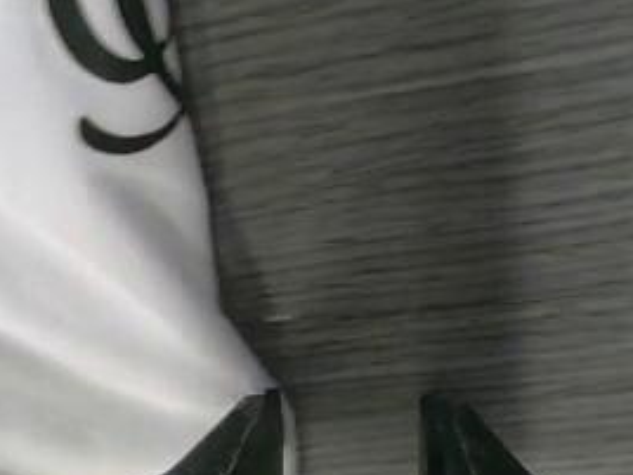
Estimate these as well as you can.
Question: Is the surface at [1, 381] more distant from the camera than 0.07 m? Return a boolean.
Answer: True

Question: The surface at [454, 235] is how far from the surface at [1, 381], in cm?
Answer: Estimated: 8.0 cm.

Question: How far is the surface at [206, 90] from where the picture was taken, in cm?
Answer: 14.1 cm, roughly.

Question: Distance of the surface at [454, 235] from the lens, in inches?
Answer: About 5.4 in.

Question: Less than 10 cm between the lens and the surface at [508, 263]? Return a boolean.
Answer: False

